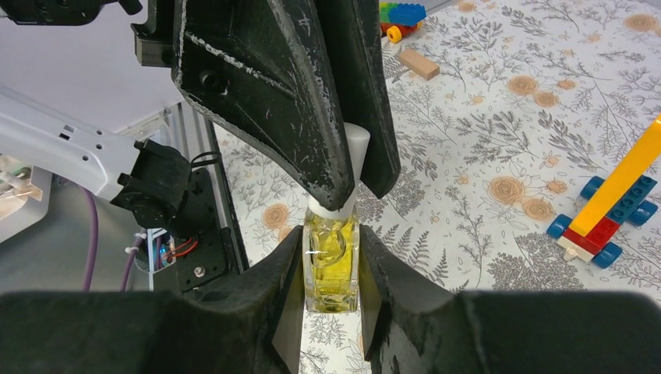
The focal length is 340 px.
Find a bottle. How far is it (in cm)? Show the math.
Location: (331, 234)
Edges: (305, 215), (357, 219)
Apparent size = sqrt((357 - 305)^2 + (219 - 215)^2) = 52 px
True size ≈ 1.9 cm
Depth = focal length * true size / apparent size = 340 * 1.9 / 52 = 12.4 cm
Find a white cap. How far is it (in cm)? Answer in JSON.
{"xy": [356, 132], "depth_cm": 10.6}
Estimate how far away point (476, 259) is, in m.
0.378
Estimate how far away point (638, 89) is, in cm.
43.7
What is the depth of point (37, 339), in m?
0.031
